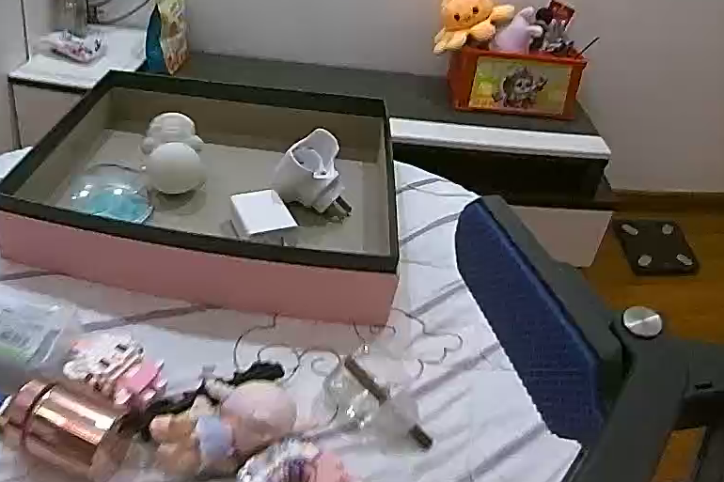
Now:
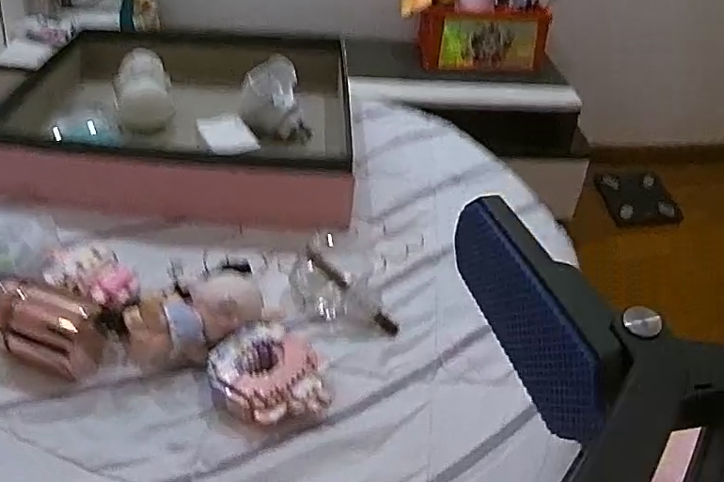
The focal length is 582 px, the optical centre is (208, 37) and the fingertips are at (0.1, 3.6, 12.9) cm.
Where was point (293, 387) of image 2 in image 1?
out of view
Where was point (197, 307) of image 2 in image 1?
[228, 418]
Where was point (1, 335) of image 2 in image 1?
[20, 435]
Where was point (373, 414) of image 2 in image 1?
out of view
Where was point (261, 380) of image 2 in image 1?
out of view
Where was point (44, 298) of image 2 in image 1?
[66, 404]
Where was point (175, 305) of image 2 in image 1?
[205, 418]
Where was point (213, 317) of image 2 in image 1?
[245, 432]
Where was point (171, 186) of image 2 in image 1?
[203, 272]
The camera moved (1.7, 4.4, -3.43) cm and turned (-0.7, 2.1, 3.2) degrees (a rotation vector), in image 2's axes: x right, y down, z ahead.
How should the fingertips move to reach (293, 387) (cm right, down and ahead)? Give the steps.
Same point in image 1: out of view, so can't triangulate
Estimated depth: about 22.7 cm
Right of the camera: about 3.8 cm
Down from the camera: about 15.9 cm
From the fingertips = (right, down, depth) - fingertips = (3.8, 15.9, 22.7) - (0.1, 3.6, 12.9) = (3.7, 12.3, 9.8) cm
Between the fingers? no
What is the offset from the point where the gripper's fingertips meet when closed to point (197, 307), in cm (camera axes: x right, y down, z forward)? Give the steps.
Same point in image 1: (228, 418)
Lens distortion: too large to triangulate
Estimated depth: about 27.6 cm
Right of the camera: about -0.6 cm
Down from the camera: about 13.9 cm
From the fingertips = (right, down, depth) - fingertips = (-0.6, 13.9, 27.6) - (0.1, 3.6, 12.9) = (-0.7, 10.3, 14.7) cm
Between the fingers? no
